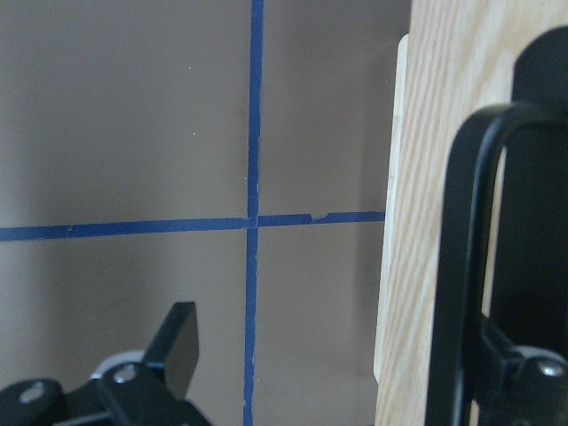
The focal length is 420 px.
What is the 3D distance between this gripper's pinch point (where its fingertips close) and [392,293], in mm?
72

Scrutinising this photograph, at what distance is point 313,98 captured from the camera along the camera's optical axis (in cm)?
35.0

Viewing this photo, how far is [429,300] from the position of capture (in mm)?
190

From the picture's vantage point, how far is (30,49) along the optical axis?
10.95 inches

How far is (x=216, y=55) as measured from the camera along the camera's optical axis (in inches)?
12.50

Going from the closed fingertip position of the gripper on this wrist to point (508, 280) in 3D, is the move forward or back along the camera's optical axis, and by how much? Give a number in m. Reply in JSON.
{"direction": "back", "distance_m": 0.019}

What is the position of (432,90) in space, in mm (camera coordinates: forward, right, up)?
(184, 63, 54)

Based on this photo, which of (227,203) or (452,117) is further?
(227,203)

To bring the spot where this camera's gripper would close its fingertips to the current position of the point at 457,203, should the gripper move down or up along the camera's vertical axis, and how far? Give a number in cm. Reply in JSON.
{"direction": "up", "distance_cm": 4.1}

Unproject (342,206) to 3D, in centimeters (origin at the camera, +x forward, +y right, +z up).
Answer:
(38.0, 4.7, 0.5)

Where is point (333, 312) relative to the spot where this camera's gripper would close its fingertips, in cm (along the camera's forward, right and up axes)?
(24.3, 2.9, -6.0)

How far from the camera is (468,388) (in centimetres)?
12.0

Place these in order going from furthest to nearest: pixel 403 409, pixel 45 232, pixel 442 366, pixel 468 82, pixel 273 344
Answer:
pixel 273 344
pixel 45 232
pixel 403 409
pixel 468 82
pixel 442 366

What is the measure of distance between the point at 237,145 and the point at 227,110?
0.028 meters

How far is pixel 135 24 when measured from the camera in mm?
295

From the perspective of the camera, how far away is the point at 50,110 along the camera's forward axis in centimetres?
29.0

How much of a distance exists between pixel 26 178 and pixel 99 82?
8.6cm

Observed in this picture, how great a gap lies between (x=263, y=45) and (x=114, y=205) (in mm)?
169

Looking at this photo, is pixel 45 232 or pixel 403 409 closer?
pixel 403 409

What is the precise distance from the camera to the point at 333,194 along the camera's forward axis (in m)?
0.375

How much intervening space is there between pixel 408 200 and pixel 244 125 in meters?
0.176

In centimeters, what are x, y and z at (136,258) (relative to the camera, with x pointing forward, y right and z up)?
(33.1, -12.4, -3.8)

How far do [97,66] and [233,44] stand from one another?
100 mm

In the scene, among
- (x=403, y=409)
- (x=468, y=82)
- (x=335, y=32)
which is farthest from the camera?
(x=335, y=32)

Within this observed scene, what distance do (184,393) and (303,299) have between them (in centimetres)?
26.7

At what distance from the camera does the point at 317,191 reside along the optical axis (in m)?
0.369

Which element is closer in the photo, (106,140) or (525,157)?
(525,157)
